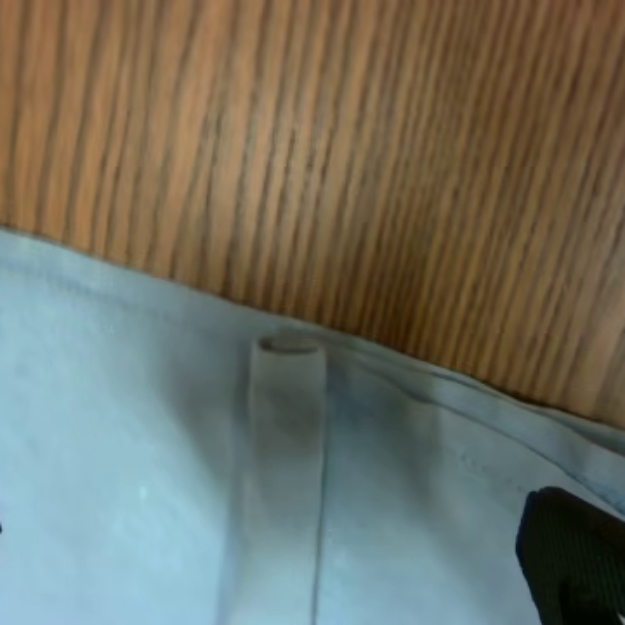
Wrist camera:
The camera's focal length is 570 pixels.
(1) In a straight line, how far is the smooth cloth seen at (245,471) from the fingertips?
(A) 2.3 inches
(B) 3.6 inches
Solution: A
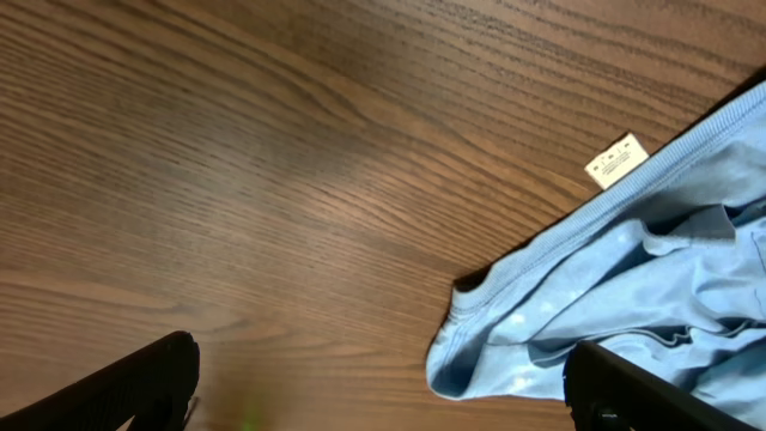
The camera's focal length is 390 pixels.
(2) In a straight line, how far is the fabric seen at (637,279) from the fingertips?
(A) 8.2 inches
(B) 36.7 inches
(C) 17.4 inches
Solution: A
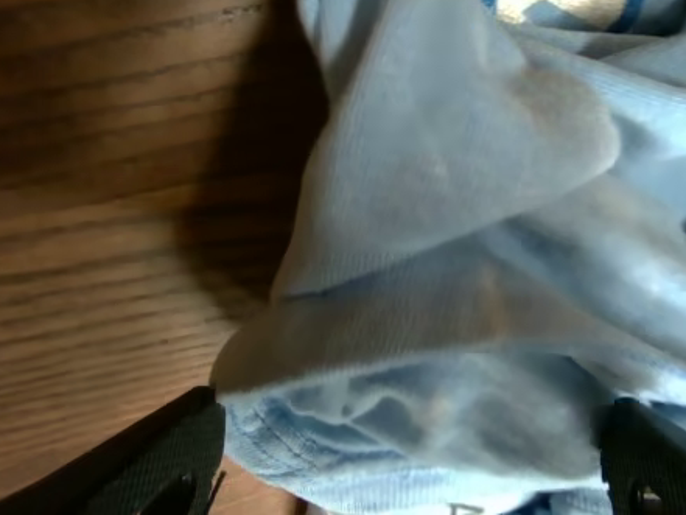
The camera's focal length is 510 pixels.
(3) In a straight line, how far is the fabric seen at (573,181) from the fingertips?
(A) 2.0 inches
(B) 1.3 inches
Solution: A
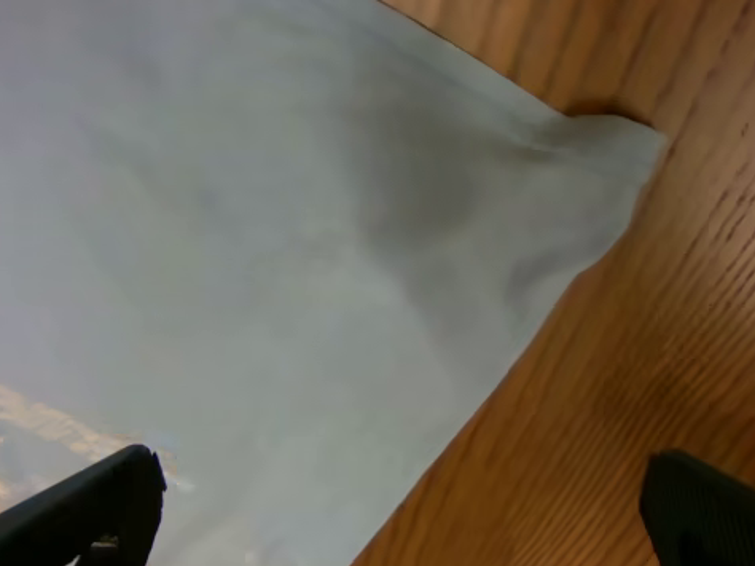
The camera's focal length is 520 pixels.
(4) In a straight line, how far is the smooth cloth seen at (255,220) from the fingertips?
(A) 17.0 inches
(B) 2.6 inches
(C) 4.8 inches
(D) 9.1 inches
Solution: C
